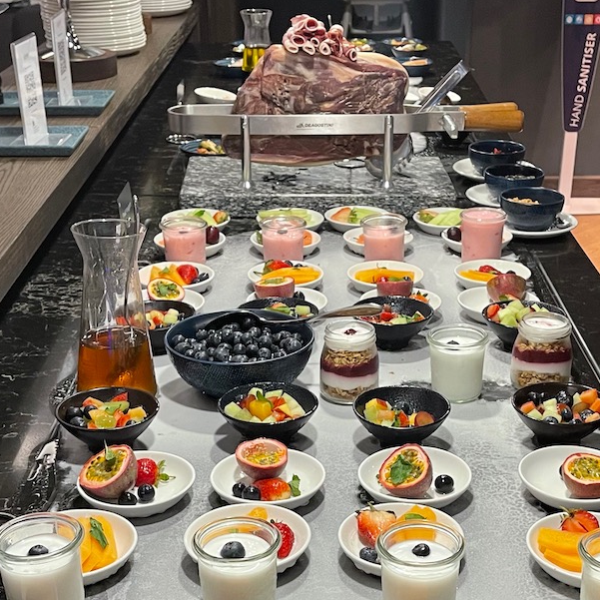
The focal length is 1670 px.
1. Please report the distance between the lens and the glass carafe. Use m.
1.74
2. Please report the distance between the lens and the surface at (294, 542). Use m.
1.50
3. Please report the distance between the lens and the black bowl at (238, 371). Use m.
1.74
